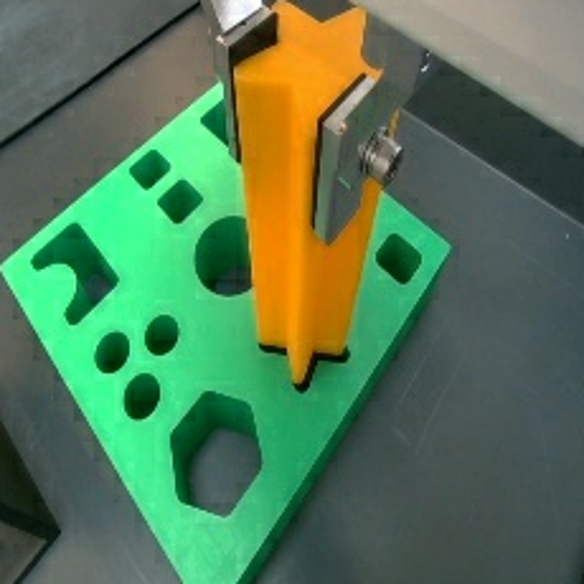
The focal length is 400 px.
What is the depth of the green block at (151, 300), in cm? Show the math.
True size ≈ 23.6 cm
Endpoints: (44, 231), (344, 425)
Apparent size = √((344 − 44)² + (425 − 231)²) = 357 px
Distance from the camera = focal length × true size / apparent size = 400 × 23.6 / 357 = 26.4 cm
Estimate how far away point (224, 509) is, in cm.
25.1
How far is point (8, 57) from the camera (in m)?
0.409
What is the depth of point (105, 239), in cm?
28.8
